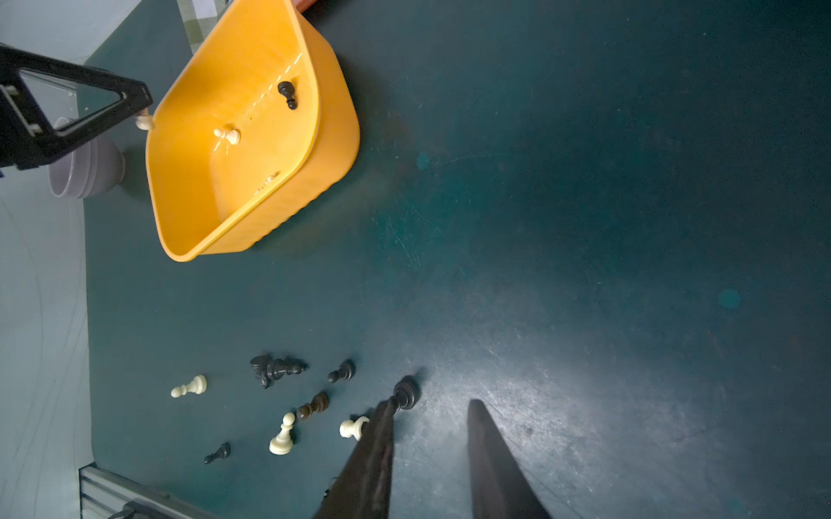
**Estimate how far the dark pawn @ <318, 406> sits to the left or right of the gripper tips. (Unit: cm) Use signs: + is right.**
-10.0

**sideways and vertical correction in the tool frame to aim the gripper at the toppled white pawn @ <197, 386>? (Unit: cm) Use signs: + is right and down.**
[-28.8, 21.9]

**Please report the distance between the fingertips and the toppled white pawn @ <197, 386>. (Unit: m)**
0.413

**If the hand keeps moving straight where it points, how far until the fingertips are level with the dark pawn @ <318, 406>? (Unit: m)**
0.126

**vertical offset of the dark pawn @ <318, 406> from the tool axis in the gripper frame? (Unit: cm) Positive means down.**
15.9

